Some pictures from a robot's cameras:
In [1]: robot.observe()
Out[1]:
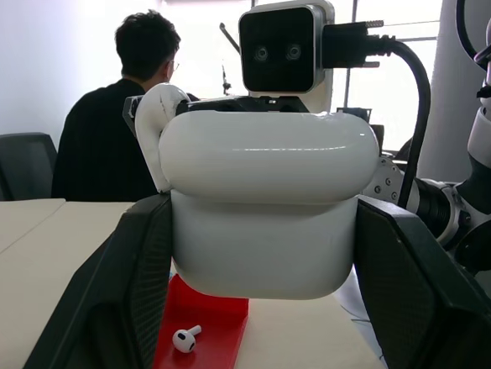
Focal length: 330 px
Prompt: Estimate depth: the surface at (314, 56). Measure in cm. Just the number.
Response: 15.9

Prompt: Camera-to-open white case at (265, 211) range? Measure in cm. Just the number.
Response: 8.6

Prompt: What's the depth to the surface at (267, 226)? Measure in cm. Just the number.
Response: 8.6

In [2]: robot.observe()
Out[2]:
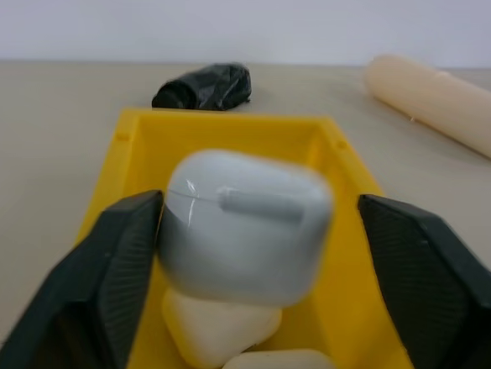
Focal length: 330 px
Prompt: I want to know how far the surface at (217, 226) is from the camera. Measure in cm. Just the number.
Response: 8.8

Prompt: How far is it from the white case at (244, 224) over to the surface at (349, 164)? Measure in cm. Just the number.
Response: 9.5

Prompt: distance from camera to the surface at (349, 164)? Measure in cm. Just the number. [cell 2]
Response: 16.5

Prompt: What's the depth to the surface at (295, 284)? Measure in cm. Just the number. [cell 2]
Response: 9.3

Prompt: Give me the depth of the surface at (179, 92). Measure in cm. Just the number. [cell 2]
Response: 36.8

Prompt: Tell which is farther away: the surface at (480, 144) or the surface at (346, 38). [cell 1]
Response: surface at (480, 144)

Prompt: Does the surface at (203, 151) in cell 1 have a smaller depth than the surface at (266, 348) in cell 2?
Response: Yes

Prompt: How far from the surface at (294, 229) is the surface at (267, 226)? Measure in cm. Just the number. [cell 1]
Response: 0.7

